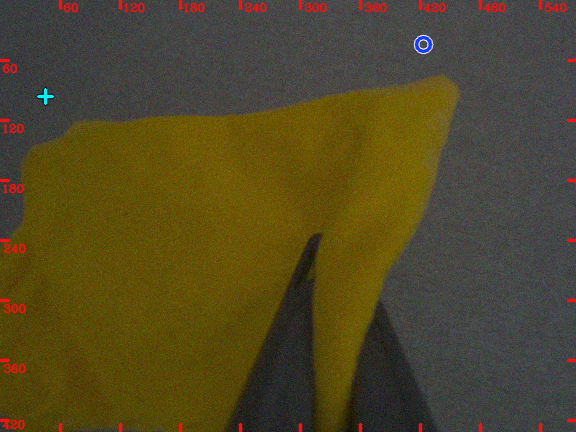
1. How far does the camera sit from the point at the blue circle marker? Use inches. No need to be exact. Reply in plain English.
The point at the blue circle marker sits about 8 inches away.
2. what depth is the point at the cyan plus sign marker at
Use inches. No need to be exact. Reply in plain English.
Approximately 9 inches.
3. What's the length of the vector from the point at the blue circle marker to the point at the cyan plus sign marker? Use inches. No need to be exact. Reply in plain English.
Around 11 inches, point to point.
